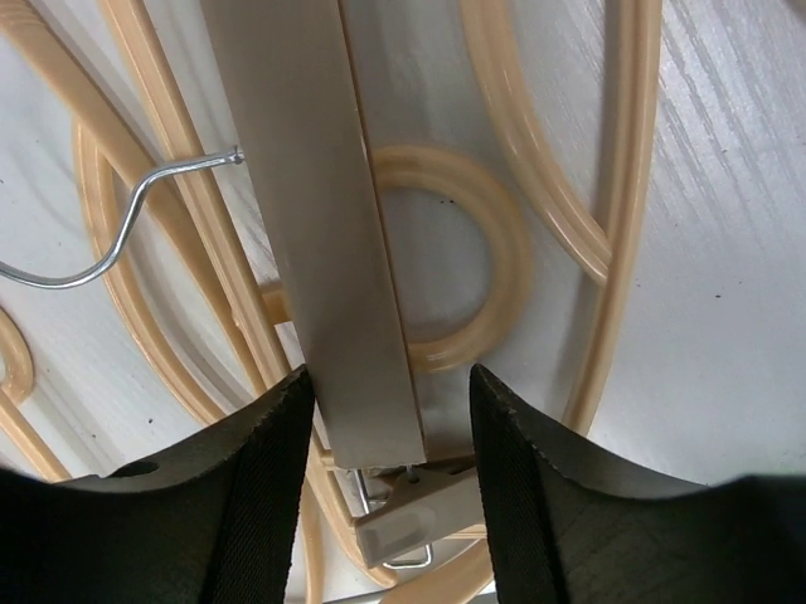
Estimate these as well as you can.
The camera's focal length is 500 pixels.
Starting at the small metal hook at pixel x=127, y=225 in the picture, which direction, right or left, leads horizontally to the straight brown-grey clamp bar at pixel x=321, y=189? Answer in JSON.
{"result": "right"}

Should the camera pan right to bring the small metal hook at pixel x=127, y=225 to the centre of the shot? Answer in JSON.
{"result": "no"}

